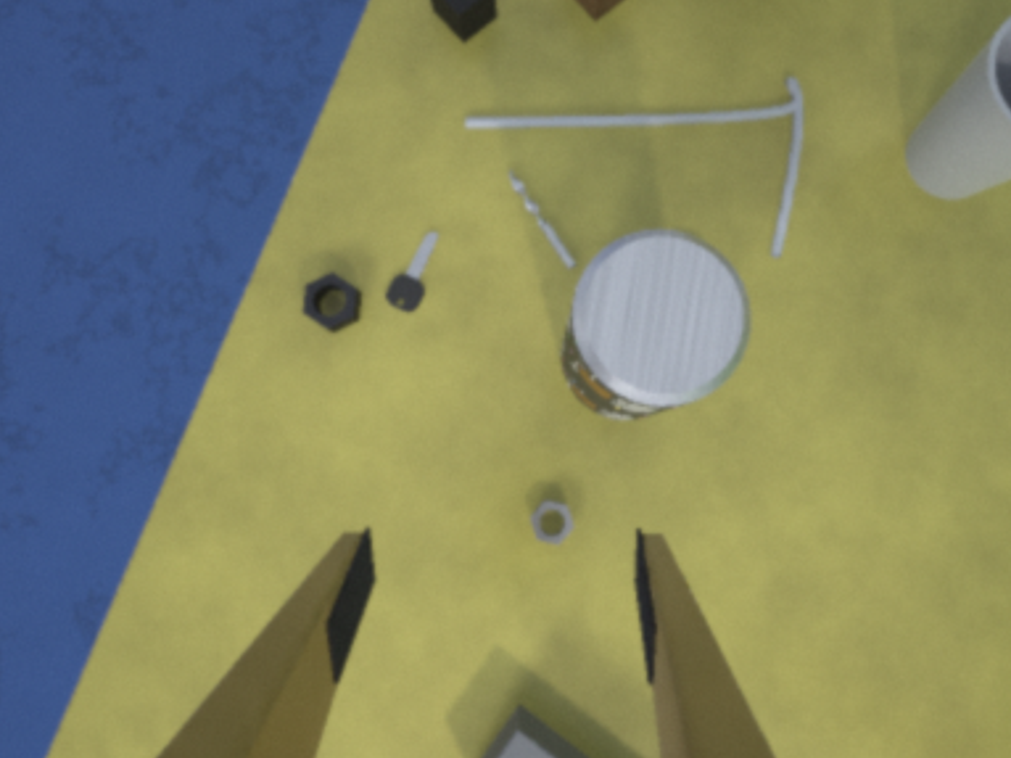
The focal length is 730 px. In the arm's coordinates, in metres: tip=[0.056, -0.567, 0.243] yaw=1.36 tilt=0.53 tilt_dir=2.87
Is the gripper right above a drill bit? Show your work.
Drill bit: at (545, 225)
Spot straight below the gripper: (524, 487)
Error right in the image ≈ 0.010 m
Error up in the image ≈ 0.136 m
Image right, in the arm's axes = (cos(yaw), sin(yaw)) = (cos(1.36), sin(1.36)) = (0.209, 0.978)
Image up, in the arm's axes = (-sin(yaw), cos(yaw)) = (-0.978, 0.209)
Move = error right × image right + error up × image up = 0.010 × (0.209, 0.978) + 0.136 × (-0.978, 0.209) = (-0.131, 0.038) m
New position = tip + move = (0.056, -0.567) + (-0.131, 0.038) = (-0.075, -0.529) m
Distance to move = √((-0.131)² + 0.038²) = 0.136 m
Lined up (within 0.02 m)? 0.136 ≥ 0.02, so no
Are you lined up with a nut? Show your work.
Nut: at (553, 537)
Spot straight below the gripper: (524, 487)
Error right in the image ≈ 0.015 m
Error up in the image ≈ -0.023 m
Image right, in the arm's axes = (cos(yaw), sin(yaw)) = (cos(1.36), sin(1.36)) = (0.209, 0.978)
Image up, in the arm's axes = (-sin(yaw), cos(yaw)) = (-0.978, 0.209)
Move = error right × image right + error up × image up = 0.015 × (0.209, 0.978) + (-0.023) × (-0.978, 0.209) = (0.026, 0.010) m
New position = tip + move = (0.056, -0.567) + (0.026, 0.010) = (0.082, -0.557) m
Distance to move = √(0.026² + 0.010²) = 0.028 m
Lined up (within 0.02 m)? 0.028 ≥ 0.02, so no
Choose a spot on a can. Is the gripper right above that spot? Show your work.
Can: at (653, 326)
Spot straight below the gripper: (524, 487)
Error right in the image ≈ 0.047 m
Error up in the image ≈ 0.062 m
Image right, in the arm's axes = (cos(yaw), sin(yaw)) = (cos(1.36), sin(1.36)) = (0.209, 0.978)
Image up, in the arm's axes = (-sin(yaw), cos(yaw)) = (-0.978, 0.209)
Move = error right × image right + error up × image up = 0.047 × (0.209, 0.978) + 0.062 × (-0.978, 0.209) = (-0.051, 0.059) m
New position = tip + move = (0.056, -0.567) + (-0.051, 0.059) = (0.005, -0.508) m
Distance to move = √((-0.051)² + 0.059²) = 0.078 m
Lined up (within 0.02 m)? 0.078 ≥ 0.02, so no
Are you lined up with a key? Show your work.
Key: at (410, 281)
Spot straight below the gripper: (524, 487)
Error right in the image ≈ -0.060 m
Error up in the image ≈ 0.106 m
Image right, in the arm's axes = (cos(yaw), sin(yaw)) = (cos(1.36), sin(1.36)) = (0.209, 0.978)
Image up, in the arm's axes = (-sin(yaw), cos(yaw)) = (-0.978, 0.209)
Move = error right × image right + error up × image up = -0.060 × (0.209, 0.978) + 0.106 × (-0.978, 0.209) = (-0.116, -0.037) m
New position = tip + move = (0.056, -0.567) + (-0.116, -0.037) = (-0.060, -0.604) m
Distance to move = √((-0.116)² + (-0.037)²) = 0.122 m
Lined up (within 0.02 m)? 0.122 ≥ 0.02, so no
